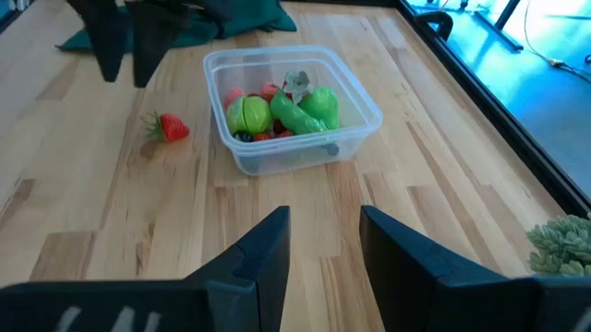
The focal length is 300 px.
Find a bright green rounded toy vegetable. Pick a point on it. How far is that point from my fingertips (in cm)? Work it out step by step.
Where the fingertips would meet: pixel (330, 218), depth ~ 10.9 cm
Bright green rounded toy vegetable: pixel (298, 121), depth ~ 34.2 cm
Forward = object depth - fingertip depth = 34.2 - 10.9 = 23.3 cm
Right of the fingertips ~ -1.3 cm
Down from the fingertips ~ -7.1 cm
Straight-line distance = sqrt(forward**2 + right**2 + down**2) = sqrt(23.3**2 + (-1.3)**2 + (-7.1)**2) = 24.4 cm
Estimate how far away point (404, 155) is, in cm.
37.5
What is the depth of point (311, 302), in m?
0.246
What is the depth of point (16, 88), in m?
0.374
